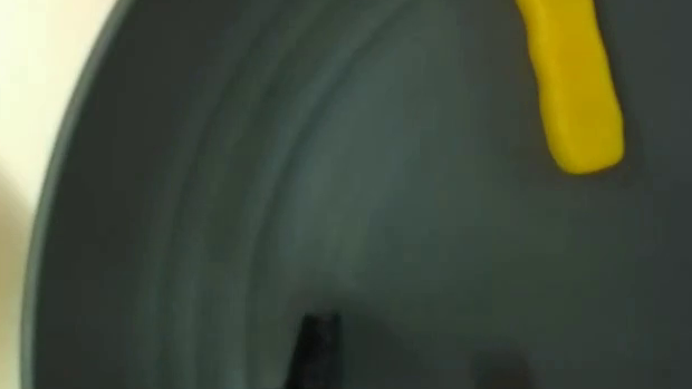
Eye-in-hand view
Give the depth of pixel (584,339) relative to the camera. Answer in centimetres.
approx. 16.7 cm
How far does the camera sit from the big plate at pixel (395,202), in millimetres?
approx. 167 mm
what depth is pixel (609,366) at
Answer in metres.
approx. 0.167 m
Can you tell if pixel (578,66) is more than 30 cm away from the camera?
no
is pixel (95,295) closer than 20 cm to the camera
yes
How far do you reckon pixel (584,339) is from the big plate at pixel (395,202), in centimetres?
approx. 4.9 cm
